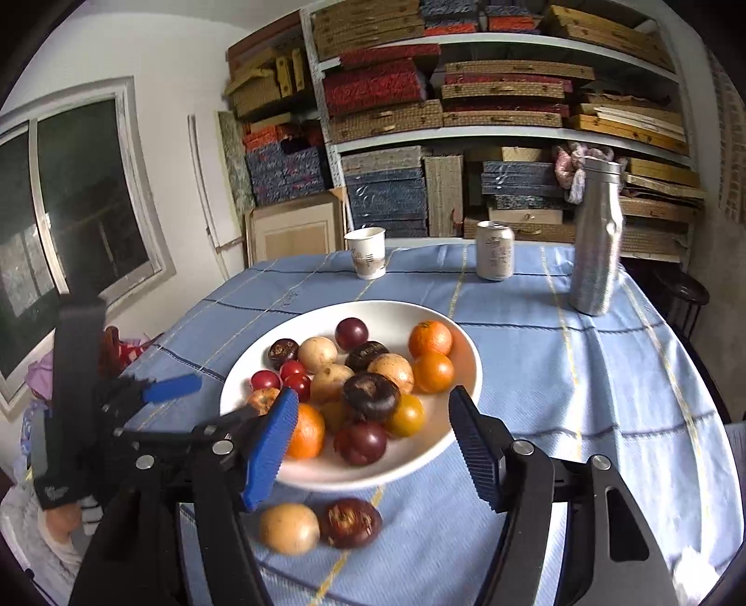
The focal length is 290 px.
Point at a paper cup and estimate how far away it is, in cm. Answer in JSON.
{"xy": [369, 252], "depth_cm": 50.0}
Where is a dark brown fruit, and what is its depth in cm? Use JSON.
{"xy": [352, 522], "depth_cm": 15.5}
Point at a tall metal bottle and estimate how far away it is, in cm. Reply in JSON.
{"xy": [597, 238], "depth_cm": 27.5}
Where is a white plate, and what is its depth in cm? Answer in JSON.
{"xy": [462, 345], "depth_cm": 27.7}
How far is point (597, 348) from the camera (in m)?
0.26
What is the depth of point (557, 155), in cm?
94.3
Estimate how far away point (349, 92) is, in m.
0.96
